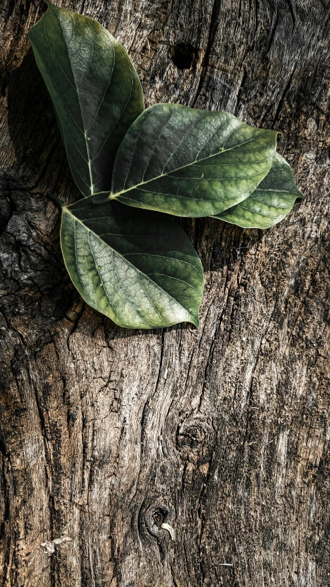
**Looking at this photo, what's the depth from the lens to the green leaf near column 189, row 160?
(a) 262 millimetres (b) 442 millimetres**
a

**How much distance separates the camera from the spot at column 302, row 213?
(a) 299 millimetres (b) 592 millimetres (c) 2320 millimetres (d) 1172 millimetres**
a

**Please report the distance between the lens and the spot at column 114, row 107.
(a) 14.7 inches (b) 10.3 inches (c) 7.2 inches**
b

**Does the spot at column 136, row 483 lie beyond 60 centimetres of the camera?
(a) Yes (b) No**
b

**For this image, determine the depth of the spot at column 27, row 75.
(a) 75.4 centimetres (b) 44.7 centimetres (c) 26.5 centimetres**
c

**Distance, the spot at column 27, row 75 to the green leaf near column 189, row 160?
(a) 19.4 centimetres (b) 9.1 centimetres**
b

